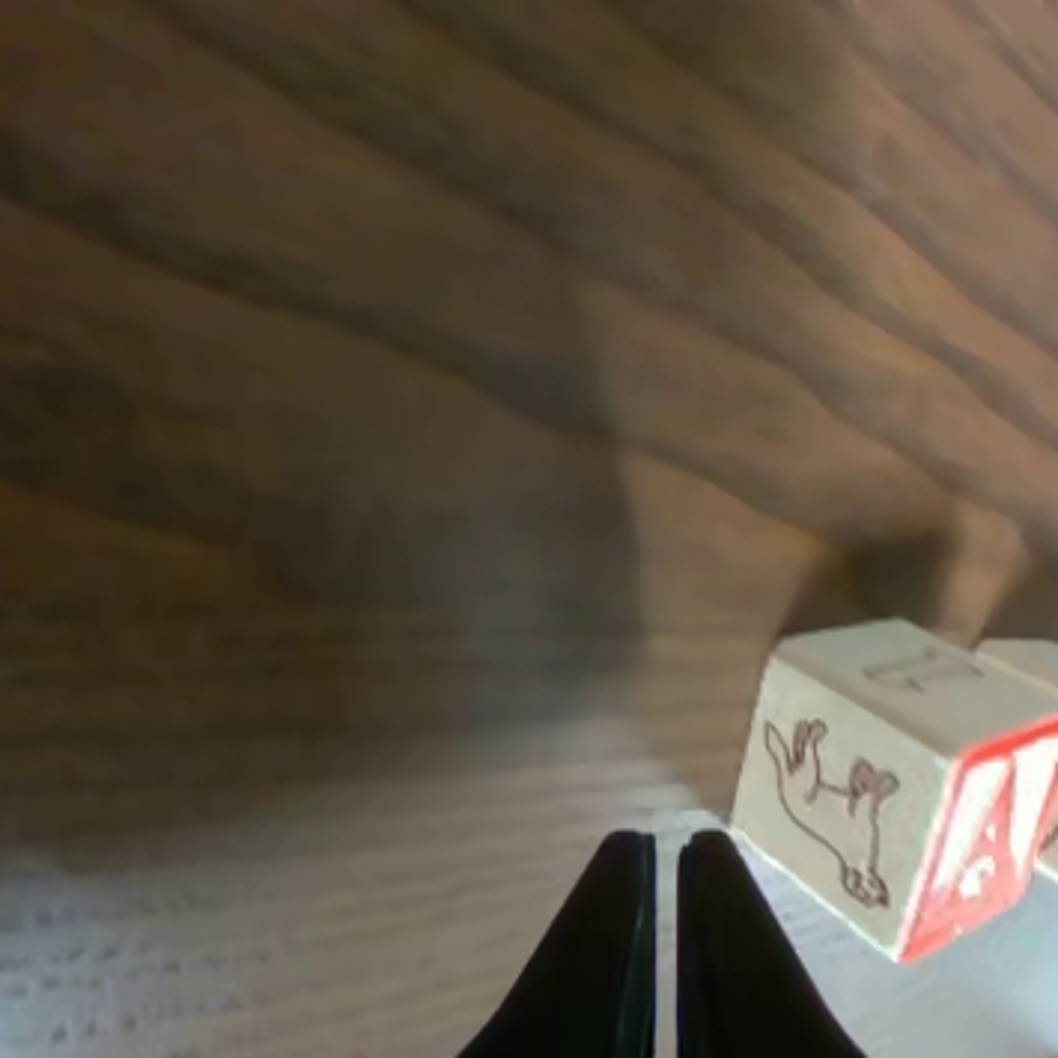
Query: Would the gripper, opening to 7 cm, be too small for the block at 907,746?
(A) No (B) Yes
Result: A
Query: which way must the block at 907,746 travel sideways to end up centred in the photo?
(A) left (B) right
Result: A
